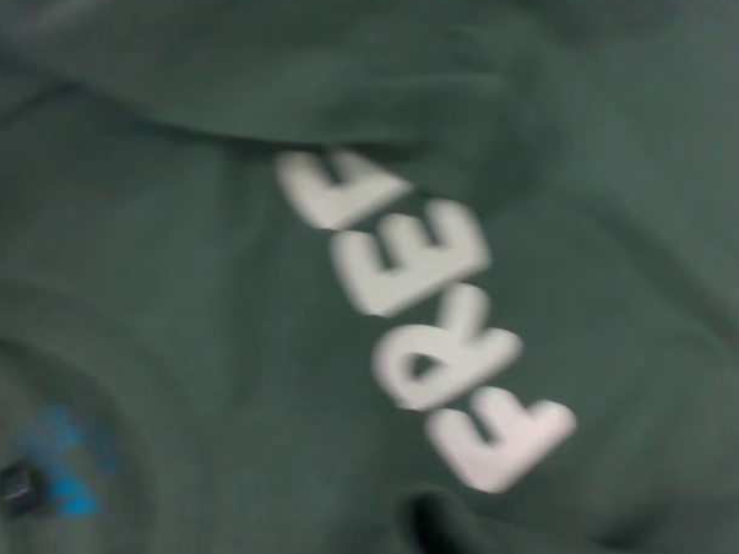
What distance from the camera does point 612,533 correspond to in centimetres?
27.8

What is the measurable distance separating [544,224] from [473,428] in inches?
3.47

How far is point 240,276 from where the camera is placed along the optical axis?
0.28 m

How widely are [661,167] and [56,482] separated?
26.5cm

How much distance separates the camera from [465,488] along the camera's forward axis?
27.6 cm

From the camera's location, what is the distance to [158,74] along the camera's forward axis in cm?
28.8

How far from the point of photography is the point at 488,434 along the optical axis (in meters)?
0.28

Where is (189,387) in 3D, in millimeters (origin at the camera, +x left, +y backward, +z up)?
(65, -271, -40)

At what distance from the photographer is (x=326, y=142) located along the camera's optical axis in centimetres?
29.3

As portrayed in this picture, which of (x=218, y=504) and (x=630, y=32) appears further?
(x=630, y=32)

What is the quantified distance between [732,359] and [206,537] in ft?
0.71

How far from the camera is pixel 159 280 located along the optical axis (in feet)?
0.91

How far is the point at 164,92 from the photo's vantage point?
0.29 m

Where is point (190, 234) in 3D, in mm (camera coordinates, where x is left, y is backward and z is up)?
(68, -284, 16)

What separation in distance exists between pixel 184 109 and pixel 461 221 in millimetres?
117

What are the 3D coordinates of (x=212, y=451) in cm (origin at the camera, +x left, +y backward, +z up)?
(5.6, -26.7, -6.2)

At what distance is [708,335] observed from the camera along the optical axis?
303 mm

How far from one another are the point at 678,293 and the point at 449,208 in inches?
3.96

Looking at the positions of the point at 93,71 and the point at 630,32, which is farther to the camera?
the point at 630,32

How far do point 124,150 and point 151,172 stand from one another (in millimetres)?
13

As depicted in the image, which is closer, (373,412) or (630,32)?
(373,412)
